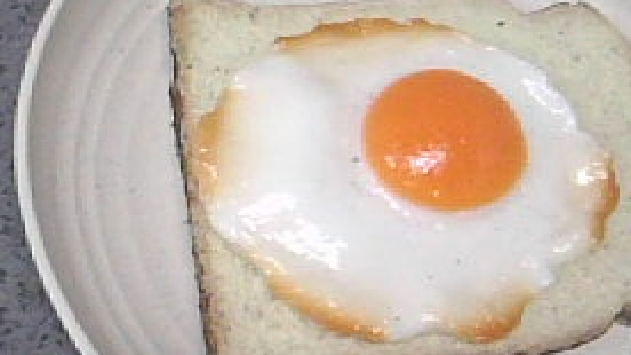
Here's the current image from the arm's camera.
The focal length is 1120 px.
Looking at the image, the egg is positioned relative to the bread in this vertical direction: up.
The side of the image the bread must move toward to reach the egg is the right.
